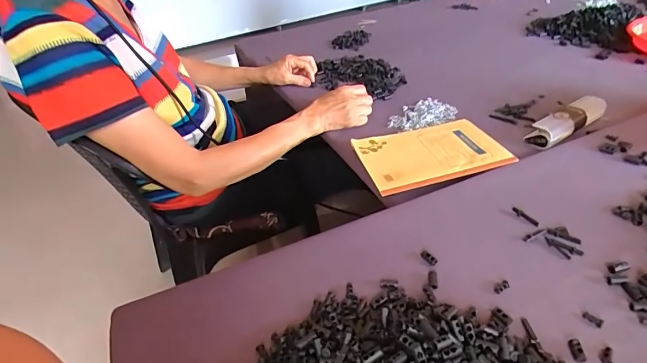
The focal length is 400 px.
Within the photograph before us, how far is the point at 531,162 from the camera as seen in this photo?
583 mm

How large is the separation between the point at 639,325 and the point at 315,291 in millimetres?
306

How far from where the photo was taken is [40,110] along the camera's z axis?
562 millimetres

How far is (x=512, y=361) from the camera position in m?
0.340

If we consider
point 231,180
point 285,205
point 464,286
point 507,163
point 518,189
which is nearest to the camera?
point 464,286

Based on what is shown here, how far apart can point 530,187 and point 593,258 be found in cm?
12.2

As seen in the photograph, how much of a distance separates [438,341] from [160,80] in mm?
570

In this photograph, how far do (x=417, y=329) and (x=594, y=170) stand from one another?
1.290 feet

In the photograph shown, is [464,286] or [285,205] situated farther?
[285,205]

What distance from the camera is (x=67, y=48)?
0.559m

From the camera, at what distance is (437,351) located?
327 mm

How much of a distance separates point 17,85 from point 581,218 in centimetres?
77.6

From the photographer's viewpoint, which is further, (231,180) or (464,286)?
(231,180)

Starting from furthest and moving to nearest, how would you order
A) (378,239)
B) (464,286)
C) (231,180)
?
(231,180)
(378,239)
(464,286)

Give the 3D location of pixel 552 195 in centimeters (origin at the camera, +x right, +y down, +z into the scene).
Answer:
(29.2, 1.9, 51.5)

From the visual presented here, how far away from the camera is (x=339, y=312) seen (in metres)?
0.397

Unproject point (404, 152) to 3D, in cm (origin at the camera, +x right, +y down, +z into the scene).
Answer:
(12.9, -4.5, 63.7)

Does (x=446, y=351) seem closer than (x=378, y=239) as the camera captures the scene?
Yes

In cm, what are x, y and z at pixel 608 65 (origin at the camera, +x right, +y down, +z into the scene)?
(62.3, -25.3, 87.9)

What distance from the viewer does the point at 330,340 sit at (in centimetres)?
35.8

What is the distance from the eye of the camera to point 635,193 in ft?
1.682

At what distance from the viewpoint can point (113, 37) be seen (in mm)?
612

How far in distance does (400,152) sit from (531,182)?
0.190m
